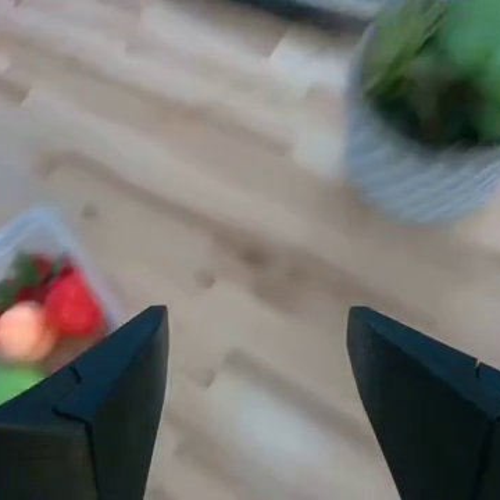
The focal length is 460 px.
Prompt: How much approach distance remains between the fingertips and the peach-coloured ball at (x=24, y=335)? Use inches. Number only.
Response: 9.5

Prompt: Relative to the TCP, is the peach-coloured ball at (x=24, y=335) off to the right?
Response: no

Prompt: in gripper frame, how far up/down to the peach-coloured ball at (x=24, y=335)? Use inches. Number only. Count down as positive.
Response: 5.9

